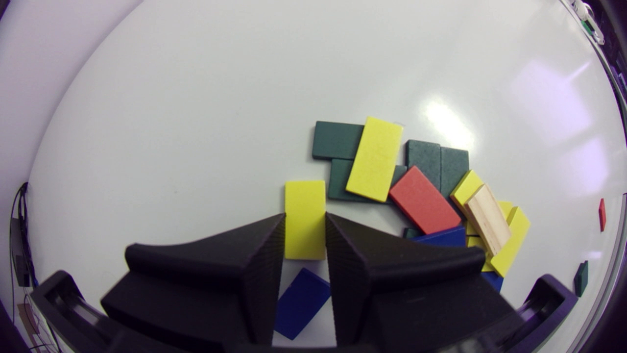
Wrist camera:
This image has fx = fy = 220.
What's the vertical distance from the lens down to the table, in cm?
It's 12.0 centimeters up.

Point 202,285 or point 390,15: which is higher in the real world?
It's point 202,285.

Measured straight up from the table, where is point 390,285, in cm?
It's 7.1 centimeters up.

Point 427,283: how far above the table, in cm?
Its height is 7.0 centimeters.

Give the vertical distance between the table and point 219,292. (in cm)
Its height is 7.5 centimeters.

